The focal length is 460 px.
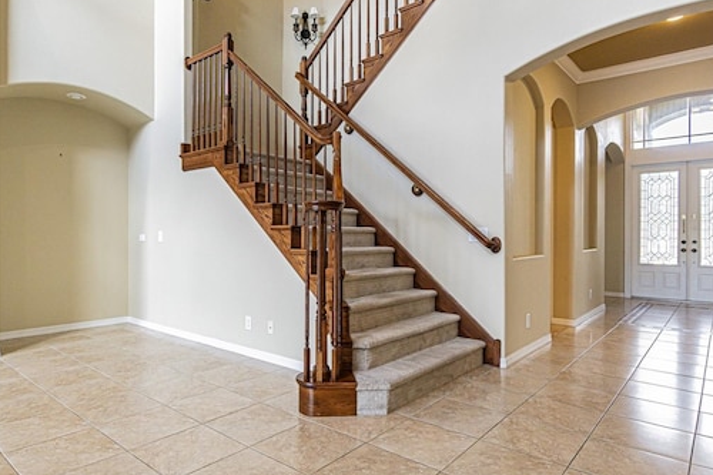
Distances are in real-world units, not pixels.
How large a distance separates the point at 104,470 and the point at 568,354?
12.8 ft

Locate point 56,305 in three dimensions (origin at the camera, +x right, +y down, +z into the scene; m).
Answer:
(-3.43, 0.78, 5.18)

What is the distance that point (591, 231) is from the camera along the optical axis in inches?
260

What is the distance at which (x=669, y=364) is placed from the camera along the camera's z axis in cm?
410

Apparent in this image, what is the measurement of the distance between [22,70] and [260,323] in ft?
11.0

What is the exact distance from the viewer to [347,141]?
15.9 feet

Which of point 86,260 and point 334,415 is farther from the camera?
point 86,260

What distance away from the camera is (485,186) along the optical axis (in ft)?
12.8

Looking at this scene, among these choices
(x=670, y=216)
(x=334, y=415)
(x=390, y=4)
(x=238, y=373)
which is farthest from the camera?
(x=670, y=216)

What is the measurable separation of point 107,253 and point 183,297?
1.46 metres

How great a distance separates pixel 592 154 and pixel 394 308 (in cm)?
454

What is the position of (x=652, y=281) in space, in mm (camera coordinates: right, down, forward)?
(5171, 771, 8298)

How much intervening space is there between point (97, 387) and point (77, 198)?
2897mm

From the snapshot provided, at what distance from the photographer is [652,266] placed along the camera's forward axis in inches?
327

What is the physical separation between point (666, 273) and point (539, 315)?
4.99 meters

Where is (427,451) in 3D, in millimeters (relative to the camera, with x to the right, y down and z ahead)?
(364, 1109, 2430)

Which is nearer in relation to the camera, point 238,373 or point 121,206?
point 238,373

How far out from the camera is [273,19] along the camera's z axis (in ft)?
21.6

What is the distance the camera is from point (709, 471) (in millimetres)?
2283

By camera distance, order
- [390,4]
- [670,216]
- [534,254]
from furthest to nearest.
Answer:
1. [670,216]
2. [390,4]
3. [534,254]

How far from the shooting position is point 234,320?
4314mm

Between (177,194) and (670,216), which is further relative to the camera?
(670,216)

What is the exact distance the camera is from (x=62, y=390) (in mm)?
3280
